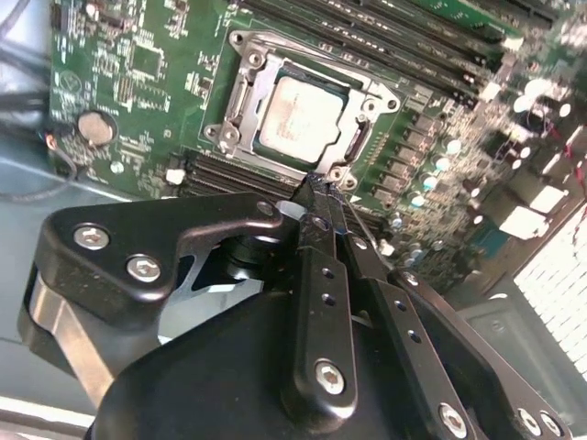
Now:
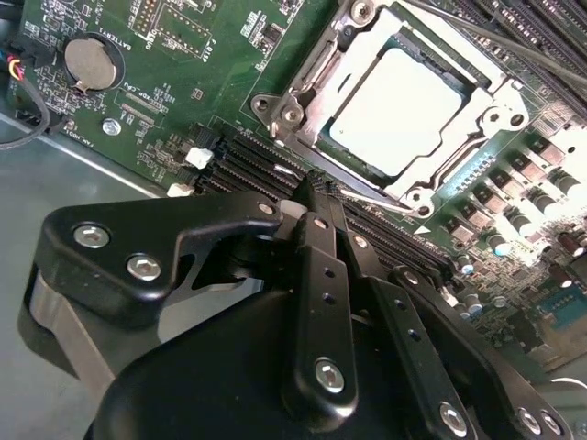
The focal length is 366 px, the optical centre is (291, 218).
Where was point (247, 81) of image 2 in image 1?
[197, 118]
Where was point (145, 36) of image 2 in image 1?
[125, 103]
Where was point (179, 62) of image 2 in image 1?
[151, 115]
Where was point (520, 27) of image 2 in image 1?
[368, 43]
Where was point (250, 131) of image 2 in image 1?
[209, 151]
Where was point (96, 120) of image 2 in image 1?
[106, 165]
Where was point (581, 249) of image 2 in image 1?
[477, 190]
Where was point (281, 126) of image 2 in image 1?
[227, 144]
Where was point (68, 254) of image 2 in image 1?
on the gripper
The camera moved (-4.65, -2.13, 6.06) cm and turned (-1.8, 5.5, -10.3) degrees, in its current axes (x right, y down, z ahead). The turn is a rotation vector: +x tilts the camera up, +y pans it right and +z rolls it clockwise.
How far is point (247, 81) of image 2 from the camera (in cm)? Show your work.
Match in image 1: (197, 118)
Lens distortion: small
With the camera's turn undone = (197, 118) rotated by (1.8, -5.5, 10.3) degrees = (179, 84)
Parallax in x = 179 - 247 = -68 px
Pixels from centre = 179 - 291 = -112 px
Depth = (focal length · move right - pixels from centre · move ahead) / parallax = (366 · (-4.65) - (-112) · 6.06) / (-68) = (-1701.9 - (-678.72)) / (-68) = -1023.18 / (-68) = 15.0 cm
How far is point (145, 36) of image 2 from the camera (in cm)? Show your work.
Match in image 1: (125, 103)
Lens distortion: small
With the camera's turn undone = (125, 103) rotated by (1.8, -5.5, 10.3) degrees = (105, 52)
Parallax in x = 105 - 145 = -40 px
Pixels from centre = 105 - 291 = -186 px
Depth = (focal length · move right - pixels from centre · move ahead) / parallax = (366 · (-4.65) - (-186) · 6.06) / (-40) = (-1701.9 - (-1127.16)) / (-40) = -574.74 / (-40) = 14.4 cm
